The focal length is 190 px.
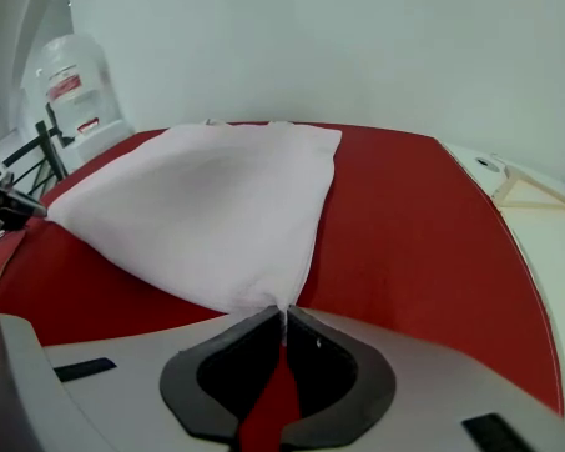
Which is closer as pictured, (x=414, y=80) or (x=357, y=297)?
(x=357, y=297)

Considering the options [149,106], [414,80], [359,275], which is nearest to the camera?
[359,275]

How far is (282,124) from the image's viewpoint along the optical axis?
43.0 cm

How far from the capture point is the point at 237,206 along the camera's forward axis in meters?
0.21

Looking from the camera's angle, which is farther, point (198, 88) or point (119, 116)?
point (119, 116)

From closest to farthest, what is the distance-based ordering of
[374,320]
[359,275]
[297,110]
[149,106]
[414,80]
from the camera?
1. [374,320]
2. [359,275]
3. [414,80]
4. [297,110]
5. [149,106]

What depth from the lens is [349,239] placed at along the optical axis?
0.591 feet

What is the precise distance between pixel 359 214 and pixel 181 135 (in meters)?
0.46

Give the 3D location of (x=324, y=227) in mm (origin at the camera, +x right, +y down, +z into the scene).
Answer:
(44, 2, 192)

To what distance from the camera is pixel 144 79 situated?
0.52m

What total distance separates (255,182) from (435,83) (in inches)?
20.14

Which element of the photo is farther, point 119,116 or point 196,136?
point 119,116

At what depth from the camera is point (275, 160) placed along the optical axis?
0.27 m

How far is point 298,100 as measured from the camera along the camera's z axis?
46.6 centimetres

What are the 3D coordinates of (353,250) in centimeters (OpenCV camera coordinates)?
(6.7, 2.3, 17.0)

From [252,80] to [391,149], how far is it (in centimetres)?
43.0

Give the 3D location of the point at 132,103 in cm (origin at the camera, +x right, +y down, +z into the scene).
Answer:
(-67.1, -54.0, 61.0)

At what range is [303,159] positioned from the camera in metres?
0.27

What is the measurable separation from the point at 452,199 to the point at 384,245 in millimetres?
156

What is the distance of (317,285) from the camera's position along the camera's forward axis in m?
0.15

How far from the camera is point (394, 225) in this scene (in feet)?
0.62

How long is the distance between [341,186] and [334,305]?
6.49 inches

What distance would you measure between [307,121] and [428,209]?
427mm
